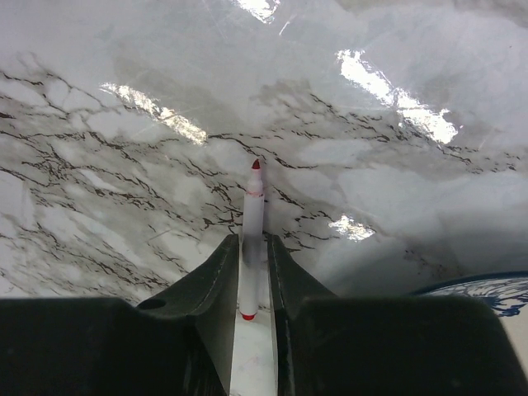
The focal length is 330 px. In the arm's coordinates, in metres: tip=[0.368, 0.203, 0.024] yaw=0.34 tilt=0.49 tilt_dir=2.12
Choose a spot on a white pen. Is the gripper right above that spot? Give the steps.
White pen: pixel (253, 198)
Going straight down, the gripper lands at: (253, 239)
Offset right in the image ≈ 0.001 m
Offset up in the image ≈ 0.022 m
Image right, in the arm's axes = (cos(yaw), sin(yaw)) = (cos(0.34), sin(0.34)) = (0.943, 0.333)
Image up, in the arm's axes = (-sin(yaw), cos(yaw)) = (-0.333, 0.943)
Move = offset right · image right + offset up · image up = 0.001 · (0.943, 0.333) + 0.022 · (-0.333, 0.943) = (-0.006, 0.021) m
Goal = tip + move = (0.368, 0.203) + (-0.006, 0.021) = (0.362, 0.224) m
Length of the move = √((-0.006)² + 0.021²) = 0.022 m
Lined up (within 0.02 m)? 0.022 ≥ 0.02, so no
